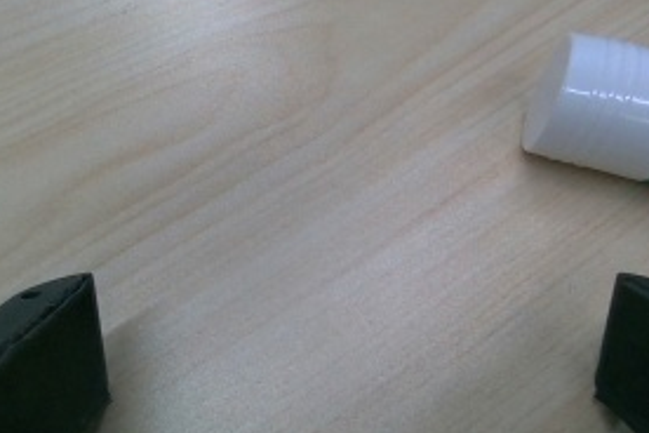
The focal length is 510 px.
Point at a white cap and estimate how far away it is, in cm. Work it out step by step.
Pixel: (621, 90)
Edges: (600, 168), (631, 44)
Apparent span = √((631 − 600)² + (168 − 44)²) = 128 px
True span ≈ 2.5 cm
Depth = focal length × true span / apparent span = 510 × 2.5 / 128 = 10.0 cm
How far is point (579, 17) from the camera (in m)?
0.145
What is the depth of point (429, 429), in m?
0.095
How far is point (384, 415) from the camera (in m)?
0.097
